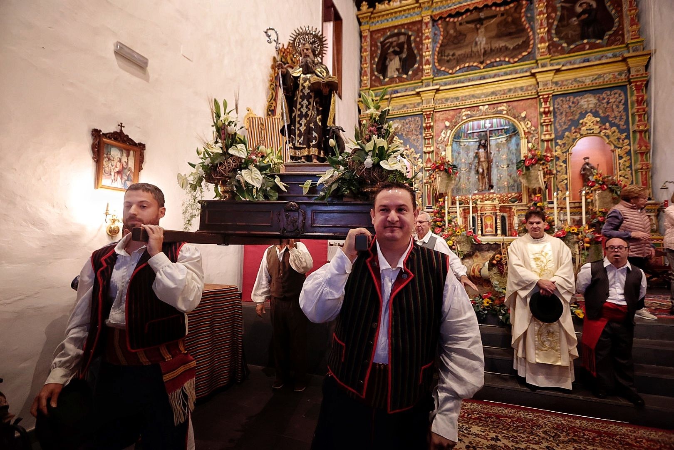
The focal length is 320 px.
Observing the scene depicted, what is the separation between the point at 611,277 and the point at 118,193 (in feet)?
18.0

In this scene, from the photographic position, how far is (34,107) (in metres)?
2.68

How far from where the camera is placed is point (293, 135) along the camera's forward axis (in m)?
2.97

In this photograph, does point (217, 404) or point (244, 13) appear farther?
point (244, 13)

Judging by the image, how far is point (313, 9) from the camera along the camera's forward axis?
8.51 meters

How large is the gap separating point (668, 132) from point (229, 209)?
34.1 ft

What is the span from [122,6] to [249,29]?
2813 mm

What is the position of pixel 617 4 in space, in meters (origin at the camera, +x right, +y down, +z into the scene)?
(8.11, -6.36, 9.27)

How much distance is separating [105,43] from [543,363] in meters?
5.92

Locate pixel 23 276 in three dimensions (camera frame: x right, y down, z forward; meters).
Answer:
(-2.56, 0.42, 2.62)

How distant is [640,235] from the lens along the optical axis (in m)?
4.80

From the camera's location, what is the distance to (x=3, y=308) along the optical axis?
8.13 feet

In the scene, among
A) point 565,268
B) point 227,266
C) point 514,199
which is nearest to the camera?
point 565,268

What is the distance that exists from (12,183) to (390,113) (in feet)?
34.0

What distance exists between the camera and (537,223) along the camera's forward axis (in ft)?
13.3

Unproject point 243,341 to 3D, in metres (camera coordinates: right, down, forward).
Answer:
(-1.24, 1.54, 4.24)

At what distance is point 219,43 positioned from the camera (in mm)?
5137

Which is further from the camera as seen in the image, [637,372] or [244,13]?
[244,13]

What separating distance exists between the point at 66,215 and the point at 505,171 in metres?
10.5

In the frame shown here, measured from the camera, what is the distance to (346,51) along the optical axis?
10.4 m

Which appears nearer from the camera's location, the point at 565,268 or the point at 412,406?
the point at 412,406

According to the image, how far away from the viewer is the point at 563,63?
31.6 feet

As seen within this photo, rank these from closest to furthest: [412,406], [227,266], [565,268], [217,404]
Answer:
1. [412,406]
2. [217,404]
3. [565,268]
4. [227,266]
